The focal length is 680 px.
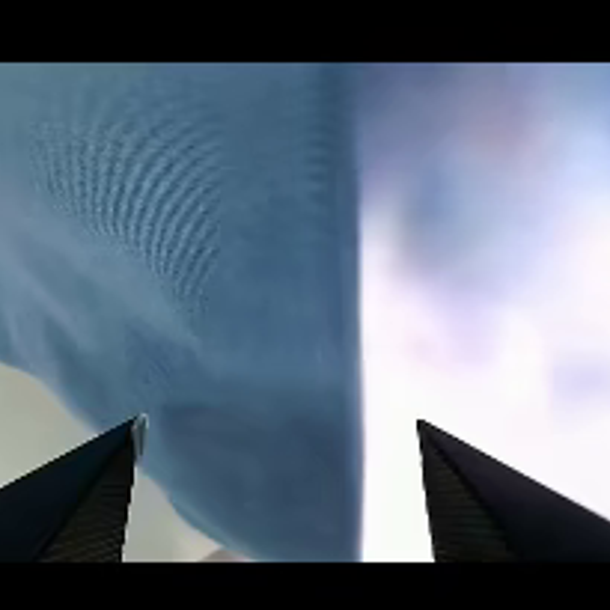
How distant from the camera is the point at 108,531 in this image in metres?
0.168

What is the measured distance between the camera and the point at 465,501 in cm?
15.9

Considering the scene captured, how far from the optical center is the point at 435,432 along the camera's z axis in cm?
17.8

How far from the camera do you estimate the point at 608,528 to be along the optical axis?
133 millimetres

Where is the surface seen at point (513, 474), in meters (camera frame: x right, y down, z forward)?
(0.048, 0.039, 0.158)

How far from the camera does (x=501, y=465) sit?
0.162m

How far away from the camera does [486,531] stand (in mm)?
148

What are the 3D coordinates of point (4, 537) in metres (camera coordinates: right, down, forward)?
(-0.056, 0.043, 0.122)

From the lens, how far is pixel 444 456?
173 millimetres

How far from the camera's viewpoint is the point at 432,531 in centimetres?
18.2

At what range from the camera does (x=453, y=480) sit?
6.53 inches

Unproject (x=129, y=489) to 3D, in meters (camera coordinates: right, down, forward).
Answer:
(-0.048, 0.051, 0.183)
